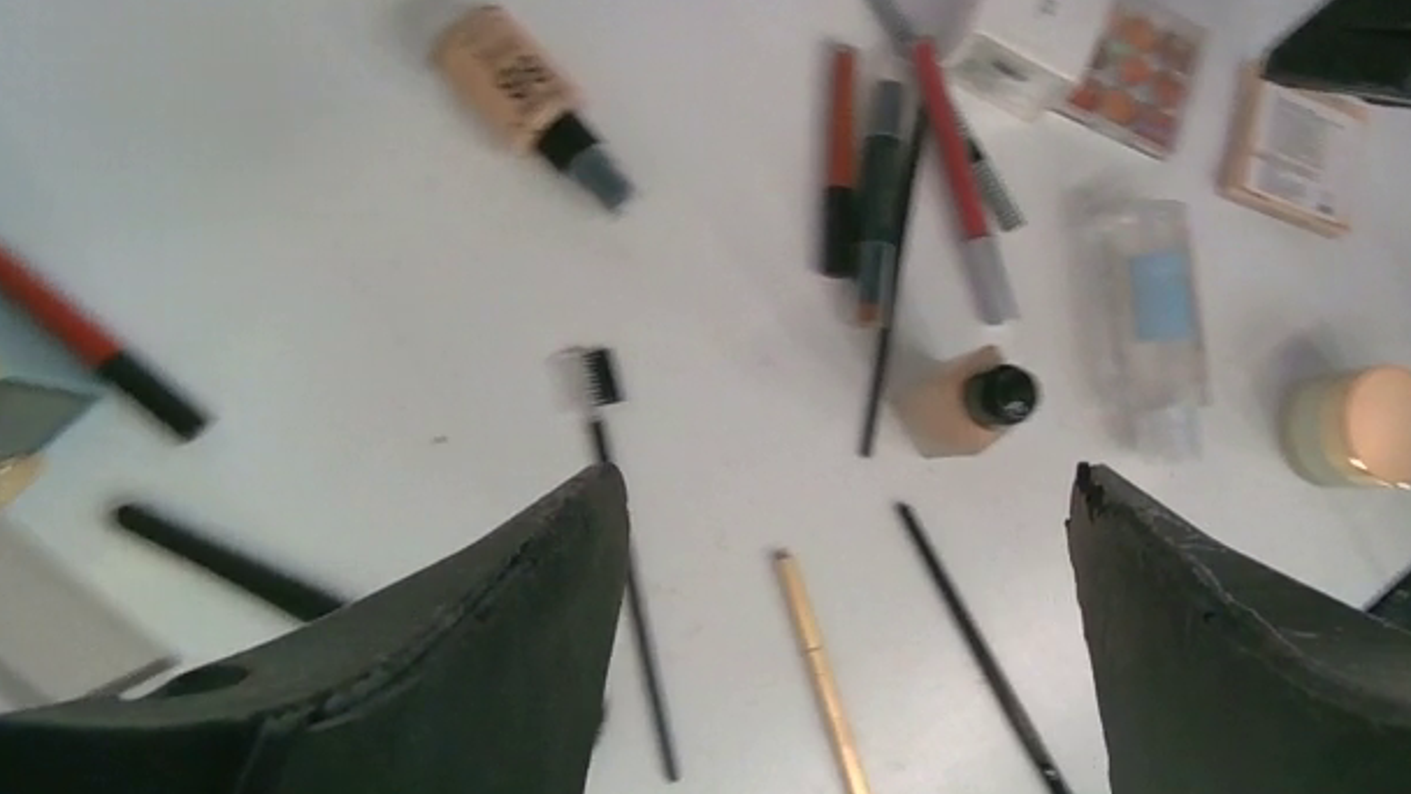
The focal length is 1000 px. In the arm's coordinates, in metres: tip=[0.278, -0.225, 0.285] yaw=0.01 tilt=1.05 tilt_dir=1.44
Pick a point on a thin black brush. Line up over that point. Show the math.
Thin black brush: pixel (595, 393)
Going straight down, the gripper lands at: (691, 505)
Gap right in the image ≈ -0.040 m
Gap up in the image ≈ 0.044 m
Image right, in the arm's axes = (cos(yaw), sin(yaw)) = (cos(0.01), sin(0.01)) = (1.000, 0.010)
Image up, in the arm's axes = (-sin(yaw), cos(yaw)) = (-0.010, 1.000)
Move = gap right · image right + gap up · image up = -0.040 · (1.000, 0.010) + 0.044 · (-0.010, 1.000) = (-0.040, 0.044) m
Goal = tip + move = (0.278, -0.225) + (-0.040, 0.044) = (0.238, -0.181) m
Length of the move = √((-0.040)² + 0.044²) = 0.059 m
Lined up to begin with (within 0.02 m)? 0.059 ≥ 0.02, so no
